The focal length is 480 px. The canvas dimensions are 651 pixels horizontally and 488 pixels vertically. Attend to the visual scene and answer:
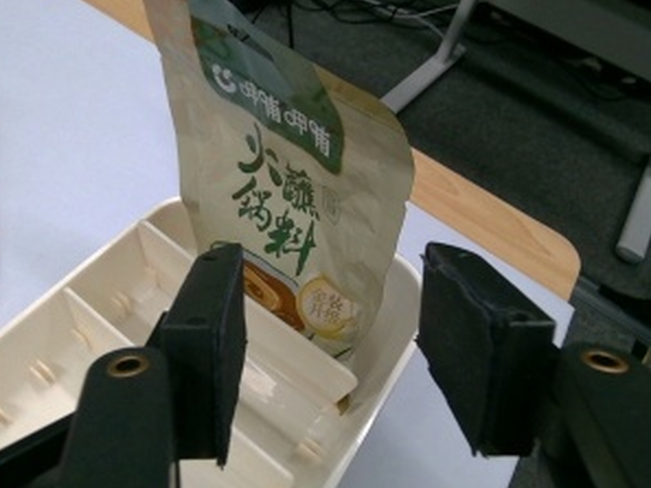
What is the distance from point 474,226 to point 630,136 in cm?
161.6

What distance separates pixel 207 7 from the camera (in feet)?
0.511

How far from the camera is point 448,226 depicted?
0.379 metres

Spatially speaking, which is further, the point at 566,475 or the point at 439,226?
the point at 439,226

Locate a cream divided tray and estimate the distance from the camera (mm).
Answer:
[51, 379], 223 mm

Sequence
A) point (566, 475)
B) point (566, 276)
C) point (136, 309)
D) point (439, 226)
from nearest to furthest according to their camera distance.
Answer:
point (566, 475)
point (136, 309)
point (439, 226)
point (566, 276)

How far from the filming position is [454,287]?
0.086 metres

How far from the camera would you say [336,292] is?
0.660ft

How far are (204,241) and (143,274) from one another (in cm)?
4.8

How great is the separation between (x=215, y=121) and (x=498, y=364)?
0.164m

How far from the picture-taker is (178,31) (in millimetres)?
173

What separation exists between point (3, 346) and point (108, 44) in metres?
0.287

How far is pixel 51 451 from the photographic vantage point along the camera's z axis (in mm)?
61

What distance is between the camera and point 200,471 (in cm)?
22.0

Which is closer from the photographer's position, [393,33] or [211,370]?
[211,370]

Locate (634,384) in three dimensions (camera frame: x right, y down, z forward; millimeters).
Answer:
(40, 18, 64)

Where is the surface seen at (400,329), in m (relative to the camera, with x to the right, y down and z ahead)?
(0.032, 0.037, 0.211)

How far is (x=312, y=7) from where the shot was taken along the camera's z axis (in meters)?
1.719
